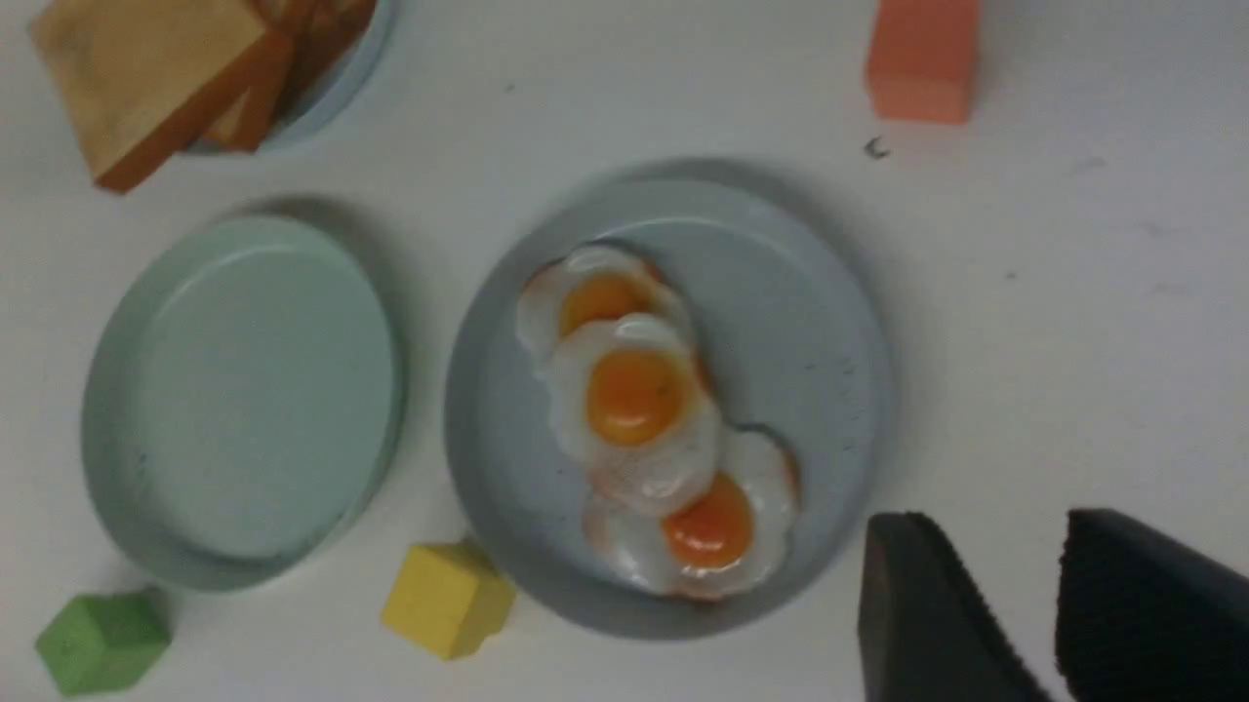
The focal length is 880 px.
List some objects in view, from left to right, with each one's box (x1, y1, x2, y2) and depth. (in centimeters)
1. bread slice: [29, 0, 285, 193], 41.8 cm
2. green block: [35, 593, 171, 697], 40.0 cm
3. light green plate: [82, 216, 403, 591], 43.9 cm
4. light blue plate: [184, 0, 396, 158], 44.3 cm
5. bread slice: [205, 0, 317, 152], 41.8 cm
6. yellow block: [382, 542, 515, 660], 34.3 cm
7. gray plate: [445, 179, 892, 640], 34.6 cm
8. fried egg: [516, 244, 694, 364], 37.4 cm
9. fried egg: [542, 314, 723, 518], 34.3 cm
10. fried egg: [583, 431, 800, 601], 33.3 cm
11. orange block: [866, 0, 980, 124], 31.7 cm

